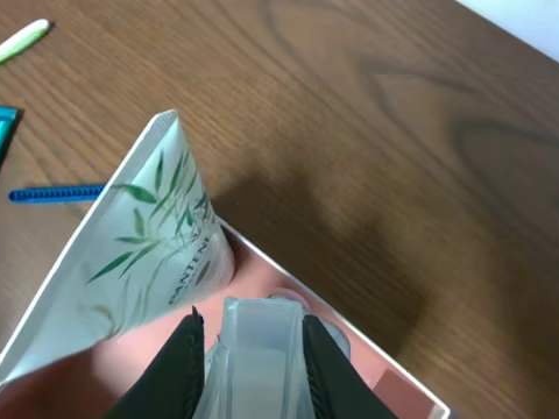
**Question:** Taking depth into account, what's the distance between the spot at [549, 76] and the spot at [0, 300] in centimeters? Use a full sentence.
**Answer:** distance from the spot at [549, 76] to the spot at [0, 300] is roughly 49.0 centimetres

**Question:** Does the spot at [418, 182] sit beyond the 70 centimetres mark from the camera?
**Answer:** No.

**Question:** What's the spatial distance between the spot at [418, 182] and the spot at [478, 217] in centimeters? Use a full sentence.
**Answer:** From the spot at [418, 182] to the spot at [478, 217] it is 5.4 centimetres.

